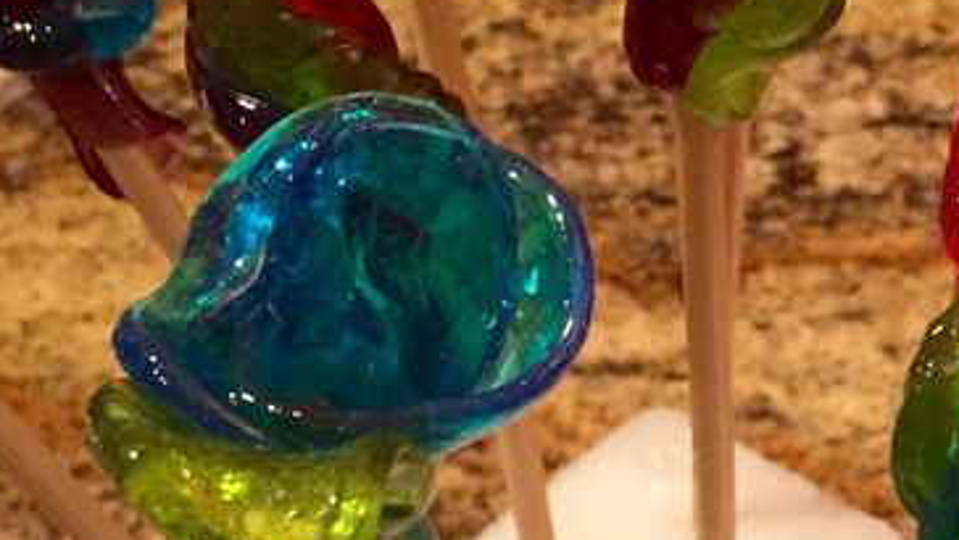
<question>What's the depth to the teal candy blossom at pixel <367, 285>?</question>
<answer>32 cm.</answer>
<question>Tell me if the spot at pixel <225, 428> is beyond 10 cm from the camera.</question>
<answer>Yep.</answer>
<question>The spot at pixel <538, 364> closer than 40 cm to the lens?</question>
<answer>Yep.</answer>
<question>How far from the camera would you say the spot at pixel <949, 399> is?</question>
<answer>30 cm.</answer>
<question>Quick one: depth of the spot at pixel <499, 375>?</question>
<answer>32 cm.</answer>
